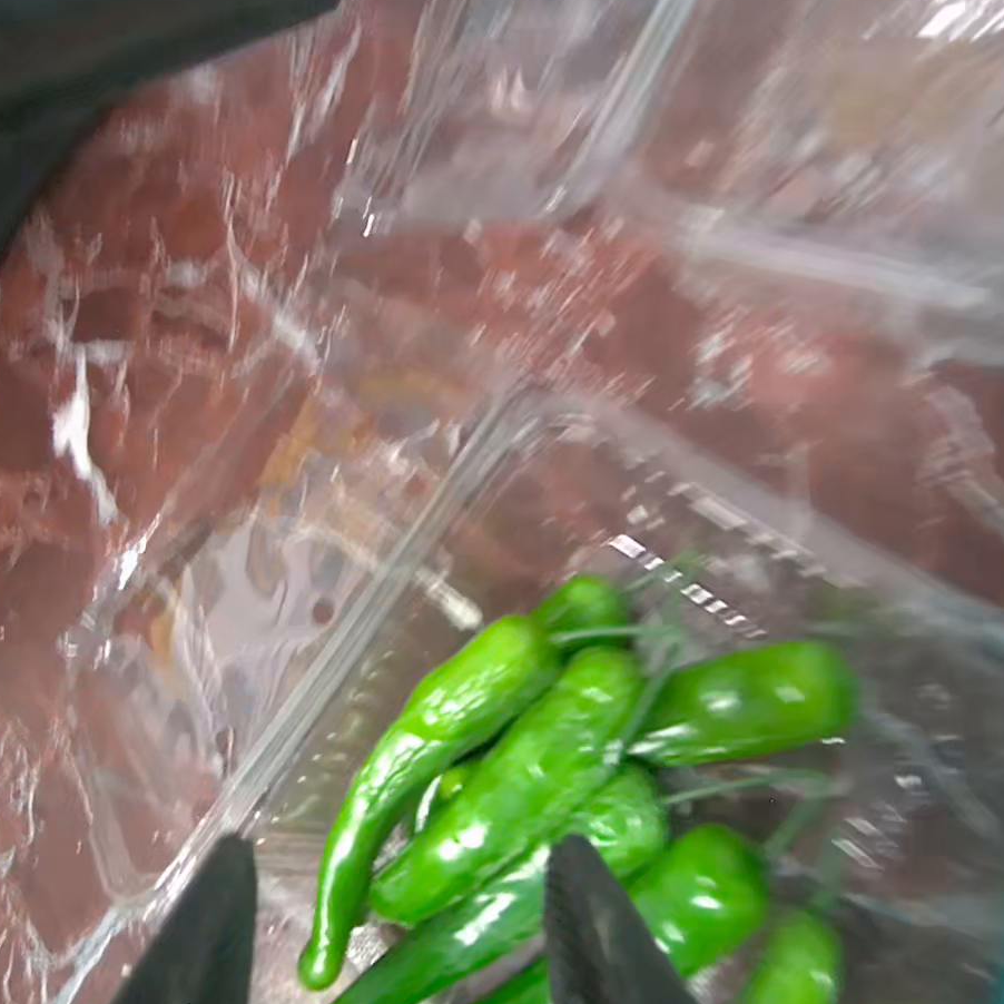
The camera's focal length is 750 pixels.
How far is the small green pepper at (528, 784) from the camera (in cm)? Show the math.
Physical span: about 8.4 cm
Endpoints: (403, 923), (639, 664)
Span in the image = sqrt((639 - 403)^2 + (923 - 664)^2) = 350 px
Depth = focal length * physical span / span in the image = 750 * 8.4 / 350 = 18.0 cm
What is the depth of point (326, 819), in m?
0.23
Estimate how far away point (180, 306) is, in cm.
33.6
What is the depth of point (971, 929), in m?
0.17
